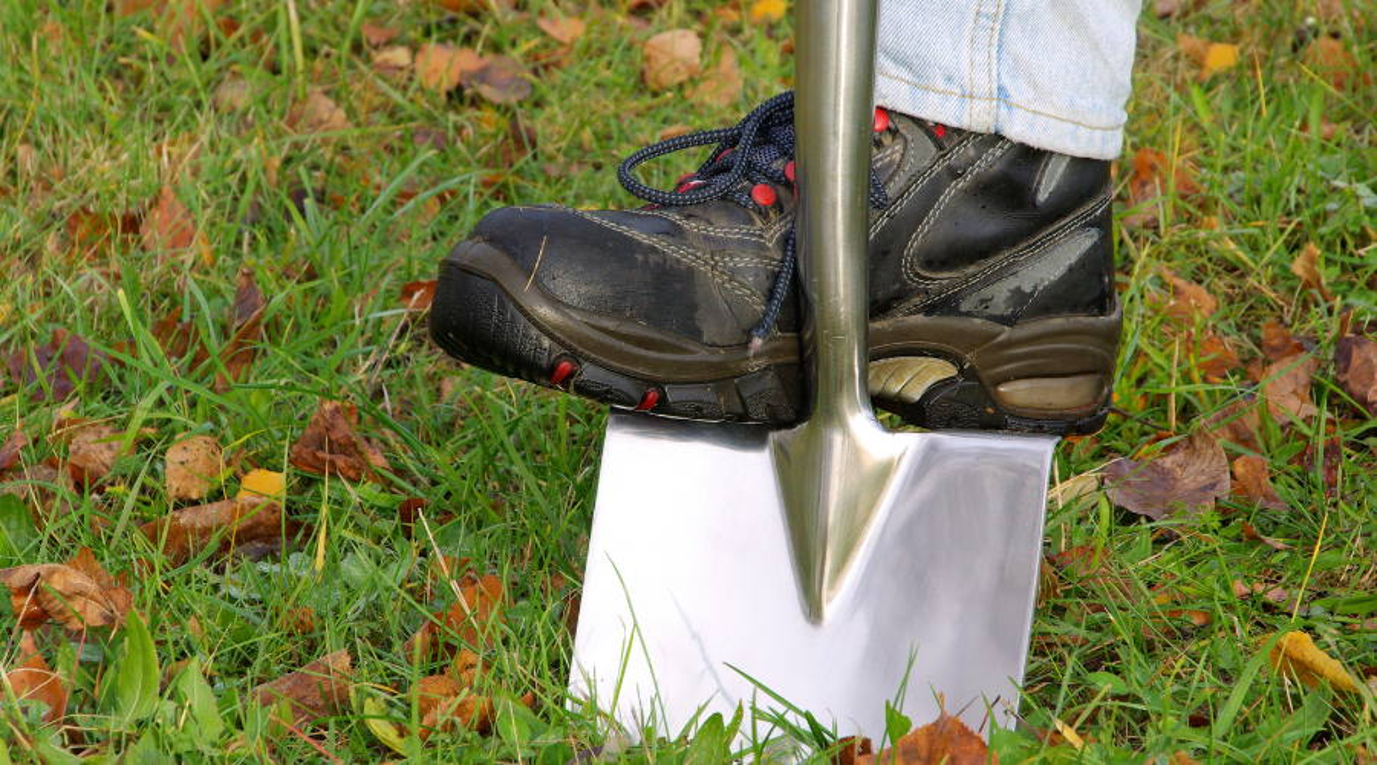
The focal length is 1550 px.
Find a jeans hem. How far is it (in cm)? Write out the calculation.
Location: (1004, 120)
Edge pixels: (875, 89), (1120, 147)
Span in pixels = √((1120 - 875)² + (147 - 89)²) = 252 px
Actual span ≈ 10.8 cm
Distance = focal length × actual span / span in pixels = 1550 × 10.8 / 252 = 66.4 cm
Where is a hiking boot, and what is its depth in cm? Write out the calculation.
Location: (736, 302)
Edge pixels: (436, 289), (1110, 277)
Span in pixels = √((1110 - 436)² + (289 - 277)²) = 674 px
Actual span ≈ 29.2 cm
Distance = focal length × actual span / span in pixels = 1550 × 29.2 / 674 = 67.2 cm
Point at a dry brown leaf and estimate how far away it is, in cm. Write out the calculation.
Location: (214, 527)
Edge pixels: (144, 536), (280, 514)
Span in pixels = √((280 - 144)² + (536 - 514)²) = 138 px
Actual span ≈ 6.2 cm
Distance = focal length × actual span / span in pixels = 1550 × 6.2 / 138 = 69.6 cm
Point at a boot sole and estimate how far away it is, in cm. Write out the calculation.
Location: (773, 377)
Edge pixels: (430, 322), (1103, 389)
Span in pixels = √((1103 - 430)² + (389 - 322)²) = 676 px
Actual span ≈ 29.1 cm
Distance = focal length × actual span / span in pixels = 1550 × 29.1 / 676 = 66.7 cm
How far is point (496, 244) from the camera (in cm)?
62.4
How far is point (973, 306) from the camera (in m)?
0.693
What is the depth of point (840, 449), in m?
0.650
